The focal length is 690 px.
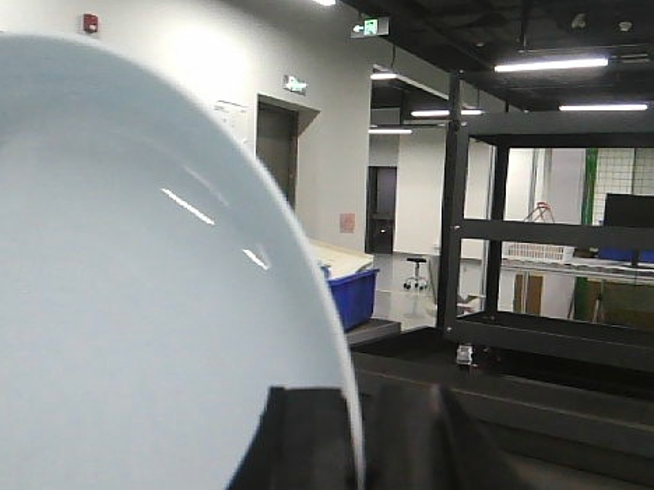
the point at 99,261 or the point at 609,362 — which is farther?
the point at 609,362

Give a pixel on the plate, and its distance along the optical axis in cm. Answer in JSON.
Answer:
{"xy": [88, 353], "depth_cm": 16.0}

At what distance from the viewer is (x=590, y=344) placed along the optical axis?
1.460 metres

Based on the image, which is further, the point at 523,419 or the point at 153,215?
the point at 523,419

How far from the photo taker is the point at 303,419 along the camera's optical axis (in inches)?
4.05

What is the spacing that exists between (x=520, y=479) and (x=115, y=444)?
10.0 centimetres

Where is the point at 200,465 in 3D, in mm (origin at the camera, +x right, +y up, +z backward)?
(-27, -48, -150)

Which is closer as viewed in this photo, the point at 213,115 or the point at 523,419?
the point at 213,115

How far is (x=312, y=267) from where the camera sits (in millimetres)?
131

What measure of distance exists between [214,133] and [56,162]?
5.0cm

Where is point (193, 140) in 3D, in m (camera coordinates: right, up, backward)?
(-0.028, 0.022, -0.146)

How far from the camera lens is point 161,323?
0.157 m

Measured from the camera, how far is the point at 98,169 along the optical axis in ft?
0.535

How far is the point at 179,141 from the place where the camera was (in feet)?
0.492

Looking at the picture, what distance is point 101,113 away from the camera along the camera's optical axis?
0.159 m

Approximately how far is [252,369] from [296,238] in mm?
34

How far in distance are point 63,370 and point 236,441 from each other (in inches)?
1.77

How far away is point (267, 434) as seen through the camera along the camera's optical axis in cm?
9.9
